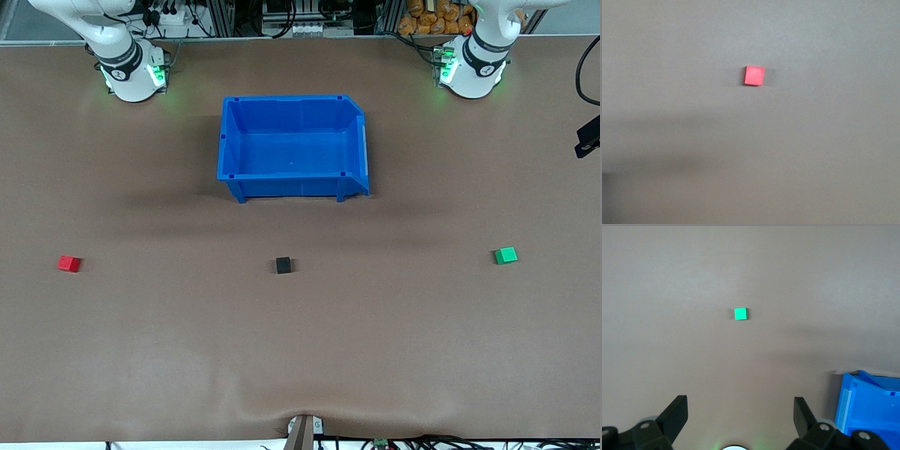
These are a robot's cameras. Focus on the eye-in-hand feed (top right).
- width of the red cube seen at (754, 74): 4 cm
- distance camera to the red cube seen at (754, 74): 55 cm
